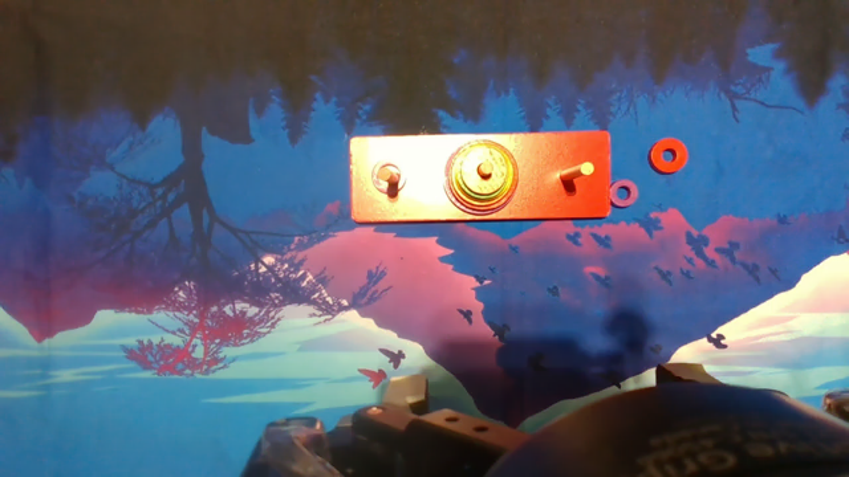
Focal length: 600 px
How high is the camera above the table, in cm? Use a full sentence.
The camera is 42.4cm above the table.
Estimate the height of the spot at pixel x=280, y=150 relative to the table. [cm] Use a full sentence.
Relative to the table, the height of the spot at pixel x=280, y=150 is 0.0cm.
